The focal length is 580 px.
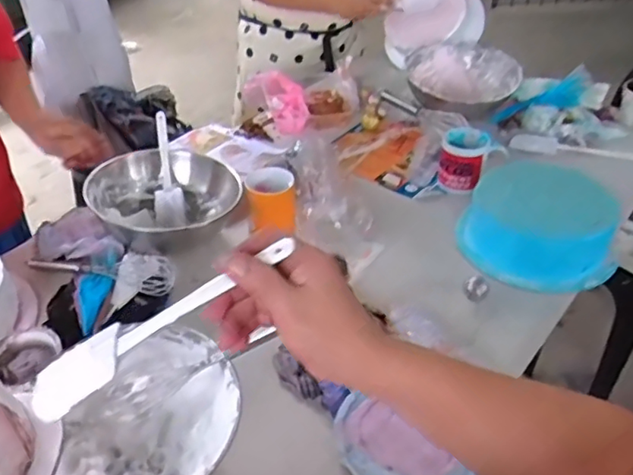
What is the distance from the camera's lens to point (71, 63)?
1630mm

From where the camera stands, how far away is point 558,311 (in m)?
0.86

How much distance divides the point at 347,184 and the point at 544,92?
19.42 inches

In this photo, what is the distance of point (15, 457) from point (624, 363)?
1.52 m

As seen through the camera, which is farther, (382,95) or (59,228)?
(382,95)

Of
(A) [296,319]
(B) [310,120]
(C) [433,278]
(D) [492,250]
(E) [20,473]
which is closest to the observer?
(A) [296,319]

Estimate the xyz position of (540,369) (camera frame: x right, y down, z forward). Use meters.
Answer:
(0.663, 0.391, 1.777)

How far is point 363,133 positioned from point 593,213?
52.3 centimetres

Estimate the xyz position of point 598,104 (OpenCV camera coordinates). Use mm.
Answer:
(575, -274, 1213)

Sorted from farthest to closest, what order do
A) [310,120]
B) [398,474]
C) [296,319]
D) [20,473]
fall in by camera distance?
[310,120] → [398,474] → [20,473] → [296,319]

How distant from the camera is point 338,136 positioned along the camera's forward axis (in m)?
1.22

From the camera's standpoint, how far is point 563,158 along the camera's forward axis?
1.17m

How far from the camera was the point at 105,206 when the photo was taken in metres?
0.92

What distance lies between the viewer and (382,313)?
80.9cm

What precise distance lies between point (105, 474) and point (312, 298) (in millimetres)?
427

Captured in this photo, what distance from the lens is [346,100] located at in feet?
4.08

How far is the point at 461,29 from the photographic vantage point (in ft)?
4.41

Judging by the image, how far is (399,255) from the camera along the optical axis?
105.7 centimetres

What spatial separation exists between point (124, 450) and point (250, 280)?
428 millimetres

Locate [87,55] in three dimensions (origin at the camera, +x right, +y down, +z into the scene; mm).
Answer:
(-688, -547, 1679)

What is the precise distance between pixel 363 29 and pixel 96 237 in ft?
3.23

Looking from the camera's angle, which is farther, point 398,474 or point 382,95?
point 382,95

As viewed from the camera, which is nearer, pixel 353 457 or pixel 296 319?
pixel 296 319
